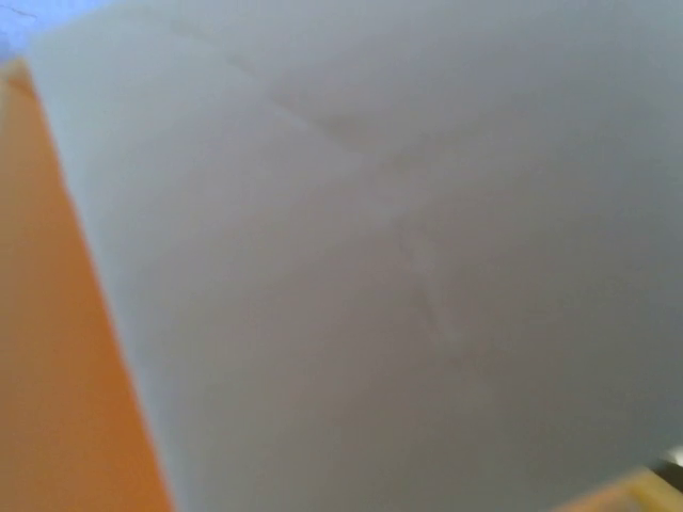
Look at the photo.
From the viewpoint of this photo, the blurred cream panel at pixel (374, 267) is 5 inches away.
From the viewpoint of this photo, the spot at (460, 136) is 5 inches away.
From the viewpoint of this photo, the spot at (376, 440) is 4 inches away.
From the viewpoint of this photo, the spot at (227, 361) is 5 inches away.
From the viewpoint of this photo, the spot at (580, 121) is 5 inches away.
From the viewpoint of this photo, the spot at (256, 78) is 6 inches away.
